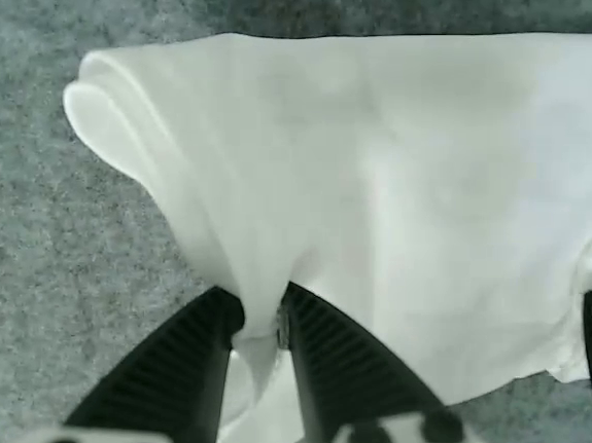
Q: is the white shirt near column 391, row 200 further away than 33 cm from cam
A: no
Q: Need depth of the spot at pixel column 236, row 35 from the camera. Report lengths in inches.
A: 5.8 in
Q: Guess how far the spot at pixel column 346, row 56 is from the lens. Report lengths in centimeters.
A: 14.7 cm
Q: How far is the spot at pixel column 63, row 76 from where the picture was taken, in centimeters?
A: 15.5 cm
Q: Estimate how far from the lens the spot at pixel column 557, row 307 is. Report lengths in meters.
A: 0.185 m
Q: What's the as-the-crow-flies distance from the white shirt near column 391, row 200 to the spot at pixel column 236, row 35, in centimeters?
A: 7.7 cm
